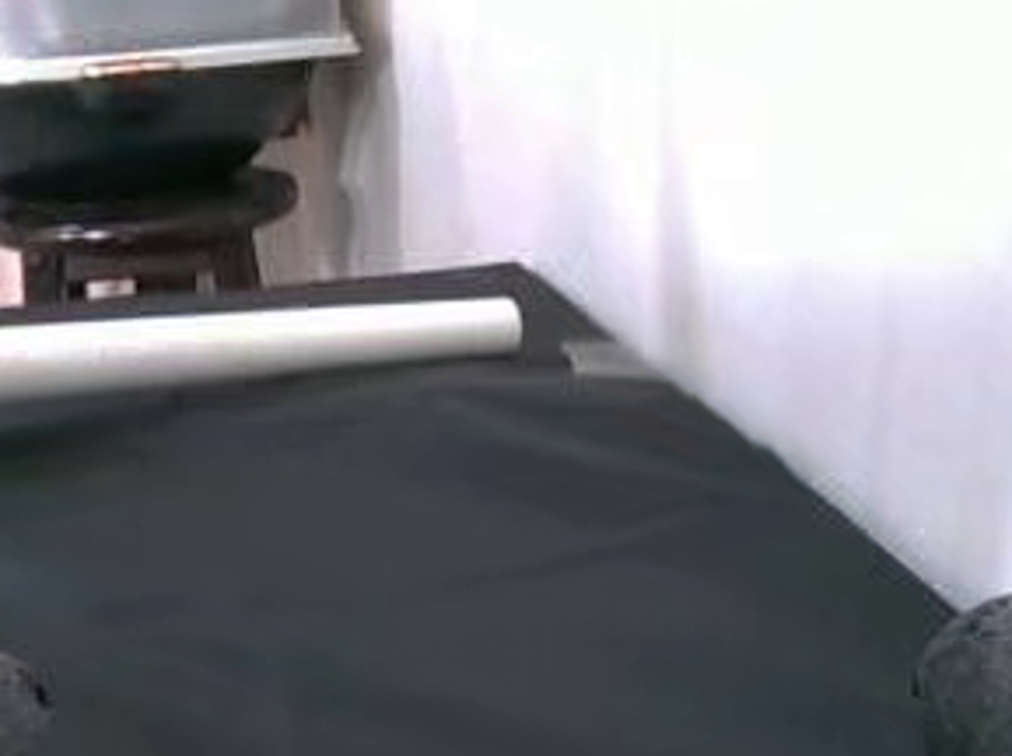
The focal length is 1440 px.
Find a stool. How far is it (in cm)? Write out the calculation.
Location: (173, 239)
Edge pixels: (3, 247), (258, 228)
Span in pixels = √((258 − 3)² + (247 − 228)²) = 256 px
True span ≈ 21.1 cm
Depth = focal length × true span / span in pixels = 1440 × 21.1 / 256 = 118.7 cm
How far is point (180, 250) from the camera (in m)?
1.197
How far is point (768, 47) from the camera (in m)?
0.527
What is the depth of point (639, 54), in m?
0.649
